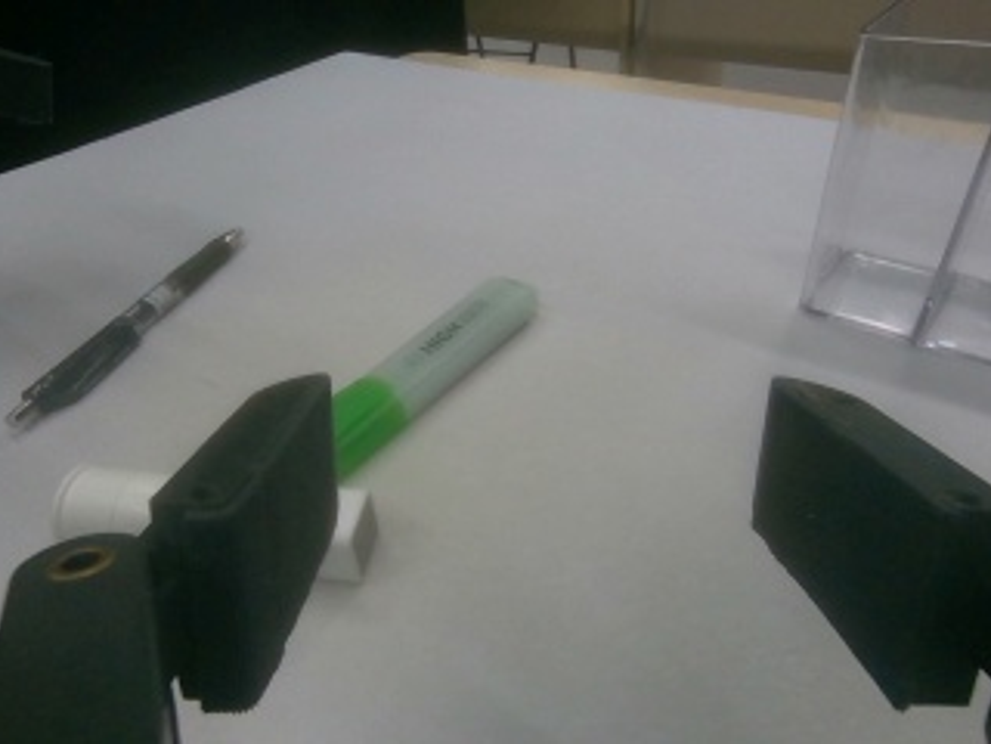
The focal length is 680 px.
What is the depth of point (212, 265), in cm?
33.1
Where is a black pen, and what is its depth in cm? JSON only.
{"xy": [60, 389], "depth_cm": 26.2}
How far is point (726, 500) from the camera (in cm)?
19.8
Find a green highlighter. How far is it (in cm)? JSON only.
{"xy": [379, 404], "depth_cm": 22.5}
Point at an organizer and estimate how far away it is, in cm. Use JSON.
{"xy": [977, 258], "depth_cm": 21.7}
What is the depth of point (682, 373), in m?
0.244
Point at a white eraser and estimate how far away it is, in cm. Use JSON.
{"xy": [100, 503], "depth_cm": 18.7}
